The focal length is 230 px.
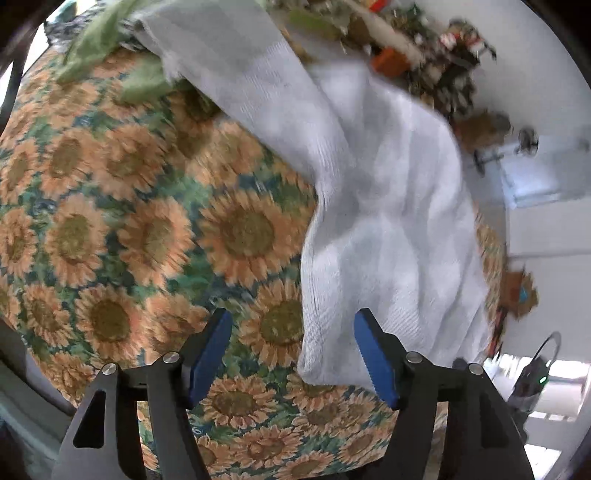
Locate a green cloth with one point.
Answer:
(100, 41)

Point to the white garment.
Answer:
(388,207)

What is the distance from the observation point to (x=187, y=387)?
2.31 inches

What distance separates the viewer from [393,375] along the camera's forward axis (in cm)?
6.6

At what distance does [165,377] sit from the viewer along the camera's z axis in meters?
0.059

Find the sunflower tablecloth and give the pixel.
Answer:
(148,222)
